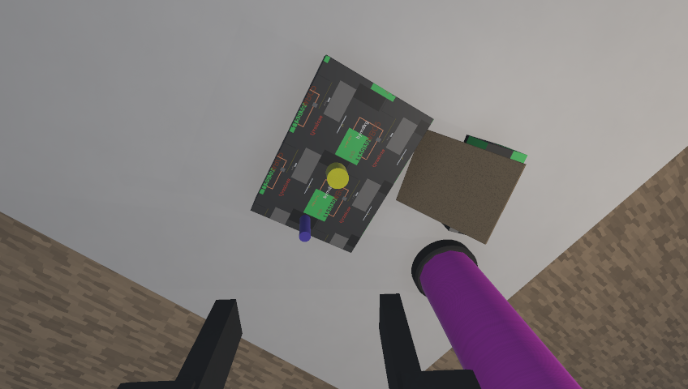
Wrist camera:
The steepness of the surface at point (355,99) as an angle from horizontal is 0 deg.
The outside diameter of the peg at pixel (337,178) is 1 inch.
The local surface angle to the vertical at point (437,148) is 47 deg.
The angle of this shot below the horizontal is 68 deg.
